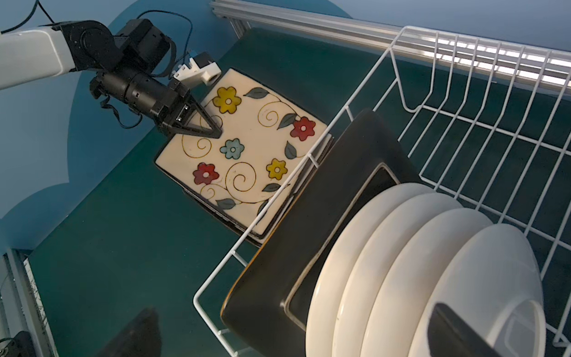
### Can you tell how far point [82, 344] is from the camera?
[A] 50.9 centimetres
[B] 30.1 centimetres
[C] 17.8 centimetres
[A] 50.9 centimetres

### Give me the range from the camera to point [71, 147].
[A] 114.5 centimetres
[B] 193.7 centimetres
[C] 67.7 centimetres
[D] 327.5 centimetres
[C] 67.7 centimetres

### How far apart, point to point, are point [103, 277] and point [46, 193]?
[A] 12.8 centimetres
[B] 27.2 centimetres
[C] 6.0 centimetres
[B] 27.2 centimetres

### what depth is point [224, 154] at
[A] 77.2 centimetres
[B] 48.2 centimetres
[B] 48.2 centimetres

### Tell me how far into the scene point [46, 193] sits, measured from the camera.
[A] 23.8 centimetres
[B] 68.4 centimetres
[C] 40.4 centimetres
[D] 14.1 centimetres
[B] 68.4 centimetres

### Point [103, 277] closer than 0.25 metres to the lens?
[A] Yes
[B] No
[B] No

